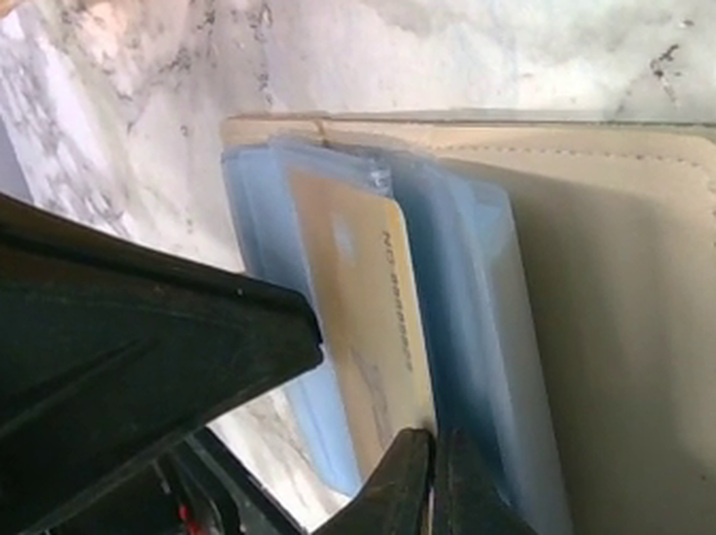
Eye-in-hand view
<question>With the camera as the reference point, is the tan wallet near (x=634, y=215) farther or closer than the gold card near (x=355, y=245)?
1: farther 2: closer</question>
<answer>2: closer</answer>
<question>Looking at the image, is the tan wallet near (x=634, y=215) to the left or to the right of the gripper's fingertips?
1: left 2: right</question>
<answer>2: right</answer>
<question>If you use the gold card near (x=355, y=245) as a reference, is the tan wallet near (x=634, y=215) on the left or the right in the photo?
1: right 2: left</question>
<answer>1: right</answer>
